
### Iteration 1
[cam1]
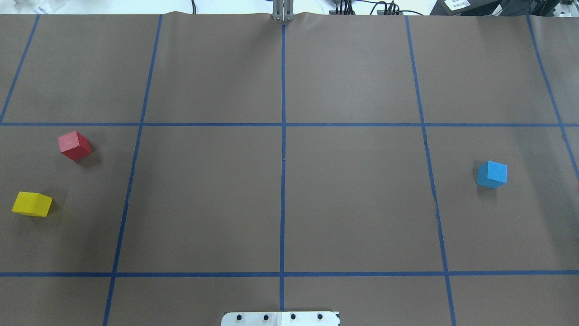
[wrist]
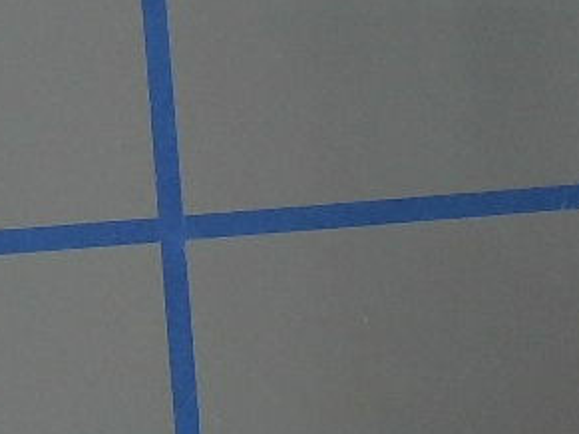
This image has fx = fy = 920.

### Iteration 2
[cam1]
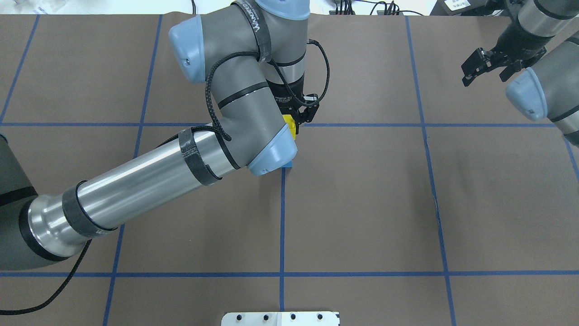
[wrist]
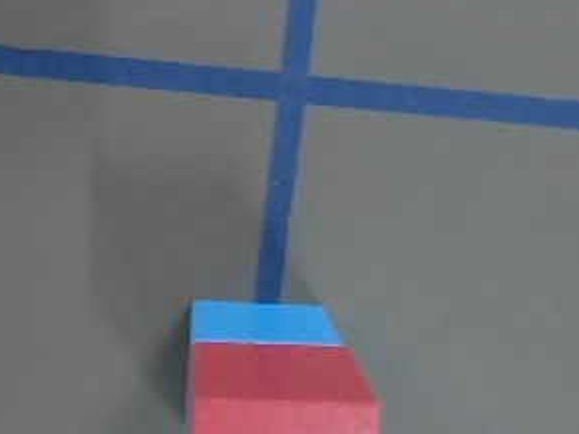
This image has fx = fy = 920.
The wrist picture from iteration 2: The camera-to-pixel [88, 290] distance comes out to 33.0 centimeters.
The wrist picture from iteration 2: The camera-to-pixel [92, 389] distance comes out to 33.6 centimeters.
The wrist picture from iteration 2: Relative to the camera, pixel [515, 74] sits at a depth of 33.2 centimeters.
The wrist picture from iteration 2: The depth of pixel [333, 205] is 33.3 centimeters.
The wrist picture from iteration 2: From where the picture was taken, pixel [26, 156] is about 32.0 centimeters away.
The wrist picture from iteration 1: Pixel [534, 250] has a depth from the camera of 38.6 centimeters.
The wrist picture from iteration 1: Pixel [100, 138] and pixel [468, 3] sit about 16.0 centimeters from each other.
